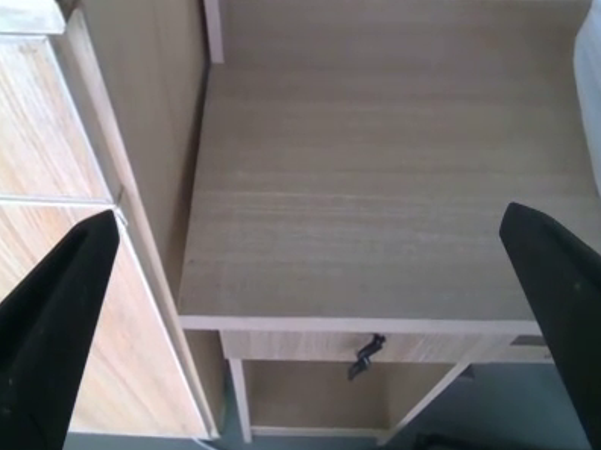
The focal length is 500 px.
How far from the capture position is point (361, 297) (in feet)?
1.427

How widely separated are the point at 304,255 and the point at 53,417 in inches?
14.55

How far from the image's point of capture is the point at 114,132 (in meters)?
0.299

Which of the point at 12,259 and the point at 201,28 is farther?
the point at 201,28

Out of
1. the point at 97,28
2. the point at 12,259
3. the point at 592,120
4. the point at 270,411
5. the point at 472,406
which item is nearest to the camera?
the point at 97,28

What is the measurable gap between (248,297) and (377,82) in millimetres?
319

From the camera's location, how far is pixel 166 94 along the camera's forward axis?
0.418m

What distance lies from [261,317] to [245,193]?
13.4 centimetres

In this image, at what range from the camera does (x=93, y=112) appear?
281 millimetres

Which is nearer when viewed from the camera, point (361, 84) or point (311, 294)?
point (311, 294)

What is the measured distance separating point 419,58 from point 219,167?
29.9 centimetres

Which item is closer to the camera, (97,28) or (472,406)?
(97,28)

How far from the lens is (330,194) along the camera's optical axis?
19.62 inches

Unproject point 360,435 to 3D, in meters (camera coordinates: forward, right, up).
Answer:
(1.003, 0.119, -0.429)

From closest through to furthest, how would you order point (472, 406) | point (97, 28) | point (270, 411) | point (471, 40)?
point (97, 28)
point (471, 40)
point (270, 411)
point (472, 406)

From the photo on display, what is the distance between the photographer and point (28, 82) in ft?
0.814

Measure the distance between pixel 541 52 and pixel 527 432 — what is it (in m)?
0.815

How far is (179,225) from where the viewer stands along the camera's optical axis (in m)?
0.484

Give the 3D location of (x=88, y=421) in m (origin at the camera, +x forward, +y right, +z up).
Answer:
(0.858, -0.384, -0.359)

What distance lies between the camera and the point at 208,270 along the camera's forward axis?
441 millimetres

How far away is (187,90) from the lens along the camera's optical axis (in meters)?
0.504

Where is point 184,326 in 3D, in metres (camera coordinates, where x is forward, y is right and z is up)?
(0.429, -0.103, -0.090)

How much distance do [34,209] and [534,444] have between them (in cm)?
111.8
